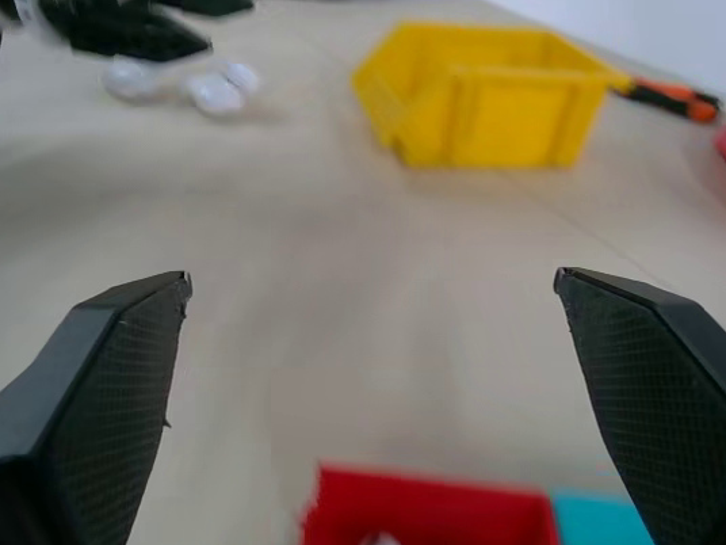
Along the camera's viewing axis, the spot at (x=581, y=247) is 14.4 in out.
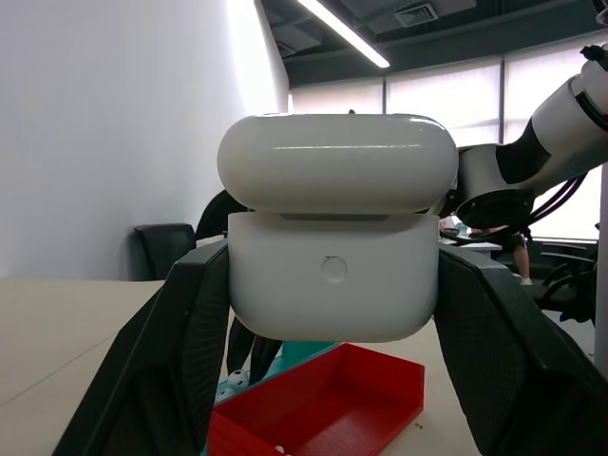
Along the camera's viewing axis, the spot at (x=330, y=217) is 3.4 in out.
